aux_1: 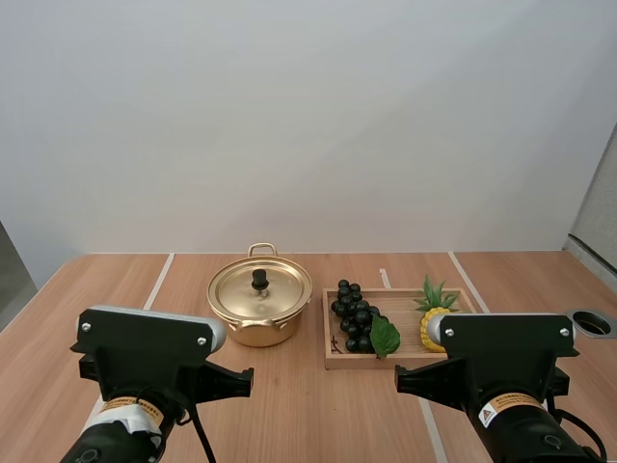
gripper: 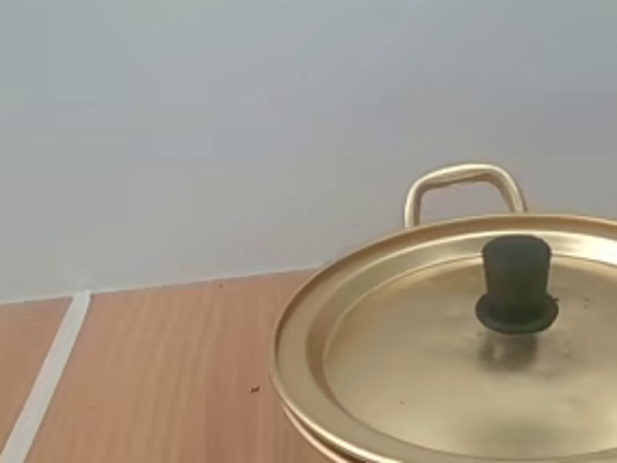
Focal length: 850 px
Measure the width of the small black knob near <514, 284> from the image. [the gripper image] Approximately 0.020 m.
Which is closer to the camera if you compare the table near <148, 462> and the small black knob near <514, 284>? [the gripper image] That would be the small black knob.
